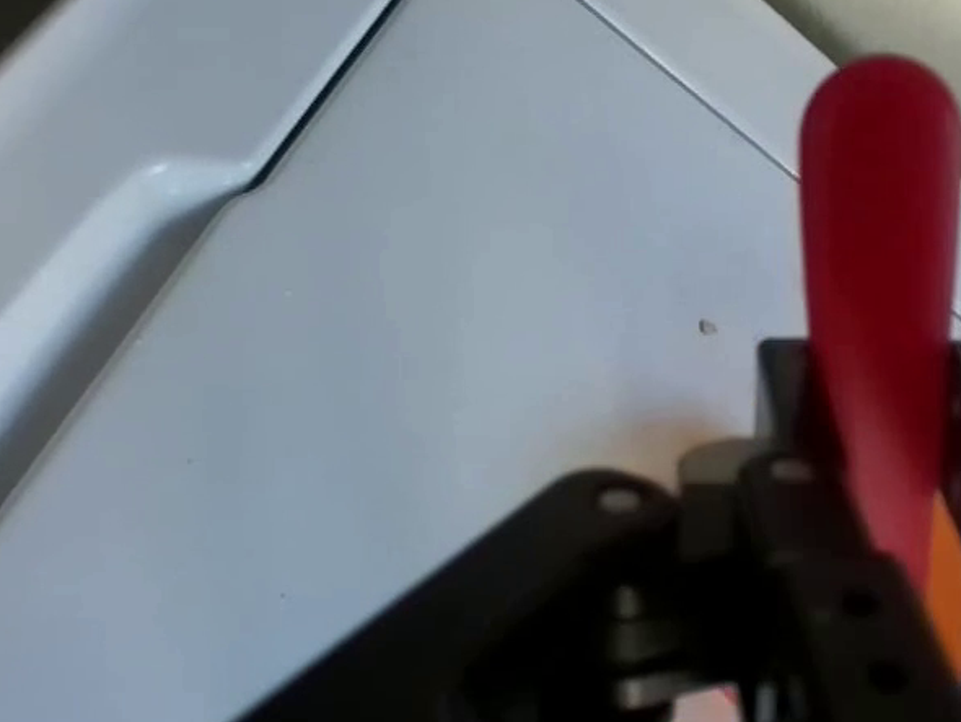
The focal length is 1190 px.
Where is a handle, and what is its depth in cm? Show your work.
Location: (882, 225)
Endpoints: (810, 321), (948, 321)
Apparent size = 948 − 810 = 138 px
True size ≈ 1.8 cm
Depth = focal length × true size / apparent size = 1190 × 1.8 / 138 = 15.5 cm
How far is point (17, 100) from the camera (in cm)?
35.8
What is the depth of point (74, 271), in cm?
35.6
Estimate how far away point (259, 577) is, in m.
0.35
